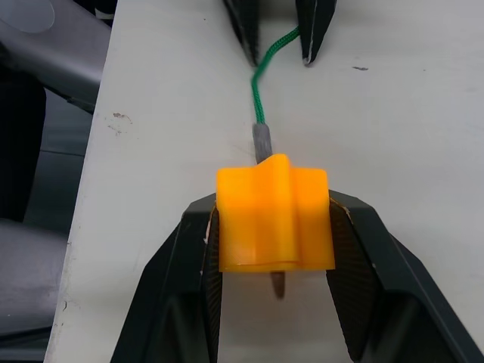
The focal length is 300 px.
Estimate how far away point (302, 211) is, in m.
0.081
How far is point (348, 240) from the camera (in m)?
0.070
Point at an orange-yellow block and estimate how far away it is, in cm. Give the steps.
Location: (273, 203)
Opposite edges: (271, 157), (277, 270)
Size in pixels = sqrt((277 - 271)^2 + (270 - 157)^2) = 113 px
Real size: about 3.0 cm
Distance = focal length * real size / size in pixels = 300 * 3.0 / 113 = 8.0 cm
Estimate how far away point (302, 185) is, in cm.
8.3
